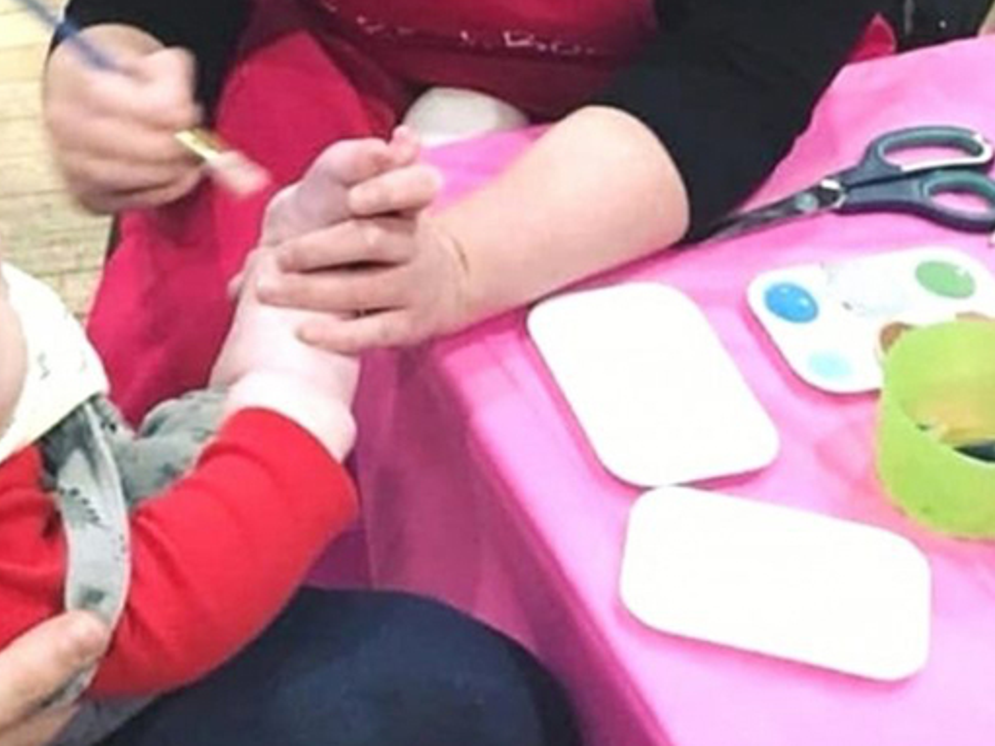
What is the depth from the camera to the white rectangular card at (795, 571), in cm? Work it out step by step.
Opposite edges: (622, 547), (932, 616)
Actual size parallel to the image plane ≈ 11.8 cm
Apparent size = √((932 - 622)² + (616 - 547)²) = 318 px
Focal length ≈ 2430 px
Distance from the camera = focal length · actual size / apparent size = 2430 · 11.8 / 318 = 90.2 cm
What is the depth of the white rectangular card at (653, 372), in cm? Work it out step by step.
Opposite edges: (596, 288), (705, 479)
Actual size parallel to the image plane ≈ 8.9 cm
Apparent size = √((705 - 596)² + (479 - 288)²) = 220 px
Distance from the camera = focal length · actual size / apparent size = 2430 · 8.9 / 220 = 98.3 cm
